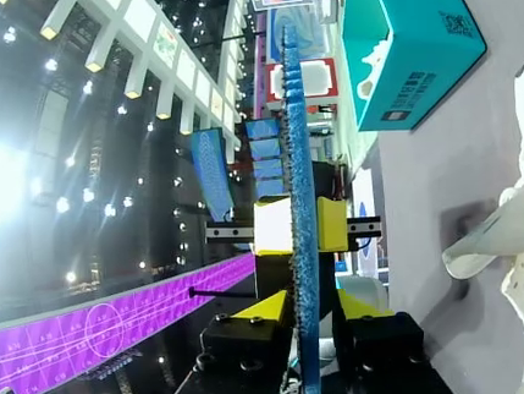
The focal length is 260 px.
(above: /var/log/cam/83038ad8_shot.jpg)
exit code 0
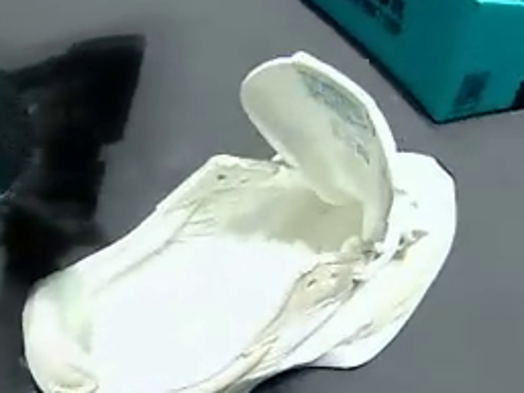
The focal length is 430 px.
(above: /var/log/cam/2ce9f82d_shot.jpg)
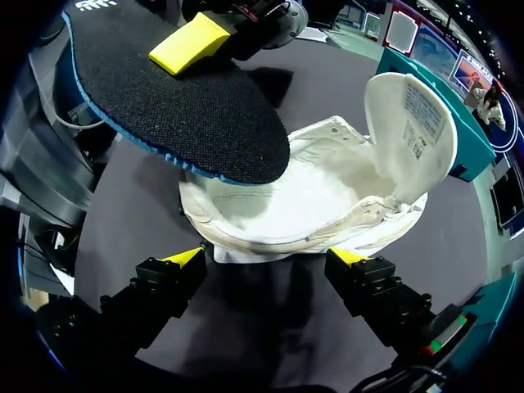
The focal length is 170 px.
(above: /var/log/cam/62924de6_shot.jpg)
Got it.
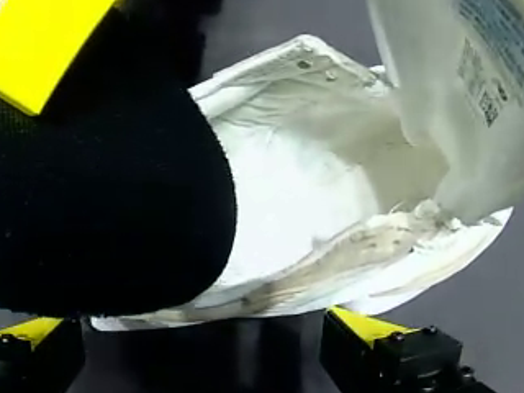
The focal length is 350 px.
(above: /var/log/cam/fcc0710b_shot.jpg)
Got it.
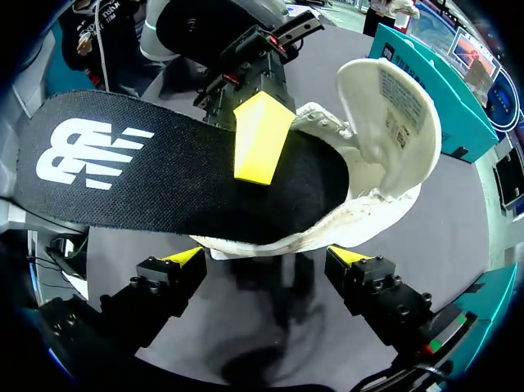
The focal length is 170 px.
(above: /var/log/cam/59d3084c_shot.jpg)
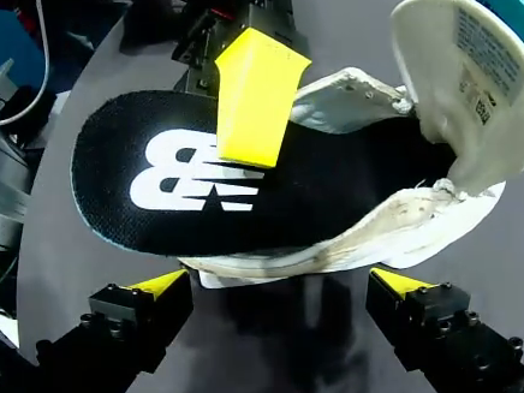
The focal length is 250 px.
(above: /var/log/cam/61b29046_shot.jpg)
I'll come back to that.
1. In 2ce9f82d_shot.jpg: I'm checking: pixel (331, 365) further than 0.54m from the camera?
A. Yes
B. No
B.
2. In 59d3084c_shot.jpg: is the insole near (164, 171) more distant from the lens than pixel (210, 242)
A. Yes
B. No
B.
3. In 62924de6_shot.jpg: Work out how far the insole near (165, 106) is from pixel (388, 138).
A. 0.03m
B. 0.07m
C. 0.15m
C.
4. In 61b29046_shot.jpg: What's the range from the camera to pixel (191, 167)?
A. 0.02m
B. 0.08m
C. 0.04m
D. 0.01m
B.
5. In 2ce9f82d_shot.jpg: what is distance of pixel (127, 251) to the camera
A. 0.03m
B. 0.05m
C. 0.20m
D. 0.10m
C.
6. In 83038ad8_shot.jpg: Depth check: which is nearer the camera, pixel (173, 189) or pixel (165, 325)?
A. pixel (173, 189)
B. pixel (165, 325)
B.
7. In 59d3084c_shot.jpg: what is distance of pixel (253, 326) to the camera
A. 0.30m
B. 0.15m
B.
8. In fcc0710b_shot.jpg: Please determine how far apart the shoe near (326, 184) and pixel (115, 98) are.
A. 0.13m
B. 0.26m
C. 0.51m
A.
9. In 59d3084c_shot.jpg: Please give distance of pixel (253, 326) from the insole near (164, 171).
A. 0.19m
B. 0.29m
A.
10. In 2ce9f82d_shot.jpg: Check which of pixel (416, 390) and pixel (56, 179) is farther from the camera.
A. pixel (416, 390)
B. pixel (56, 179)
B.
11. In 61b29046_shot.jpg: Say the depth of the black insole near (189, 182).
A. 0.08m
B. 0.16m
A.
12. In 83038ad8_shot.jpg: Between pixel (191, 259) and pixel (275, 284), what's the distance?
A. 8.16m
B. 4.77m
A.
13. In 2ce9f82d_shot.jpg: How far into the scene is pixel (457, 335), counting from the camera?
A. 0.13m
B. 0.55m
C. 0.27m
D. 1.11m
C.
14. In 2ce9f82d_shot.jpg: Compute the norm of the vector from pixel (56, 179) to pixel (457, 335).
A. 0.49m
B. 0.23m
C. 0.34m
C.
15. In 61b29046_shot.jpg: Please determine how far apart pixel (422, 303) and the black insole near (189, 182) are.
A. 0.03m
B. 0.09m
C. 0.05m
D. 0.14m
B.
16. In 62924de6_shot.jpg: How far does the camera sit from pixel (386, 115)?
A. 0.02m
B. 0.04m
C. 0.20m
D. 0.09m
D.
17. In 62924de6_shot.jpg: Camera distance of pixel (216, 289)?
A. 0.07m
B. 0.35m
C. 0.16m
C.
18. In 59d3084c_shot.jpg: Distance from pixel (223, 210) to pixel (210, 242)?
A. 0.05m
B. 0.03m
A.
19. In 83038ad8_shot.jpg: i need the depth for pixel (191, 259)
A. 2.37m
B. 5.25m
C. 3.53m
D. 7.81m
D.
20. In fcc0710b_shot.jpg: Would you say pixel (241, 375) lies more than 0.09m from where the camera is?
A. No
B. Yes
B.
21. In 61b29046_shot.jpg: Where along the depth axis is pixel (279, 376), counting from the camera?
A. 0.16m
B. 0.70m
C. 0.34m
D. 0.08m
A.
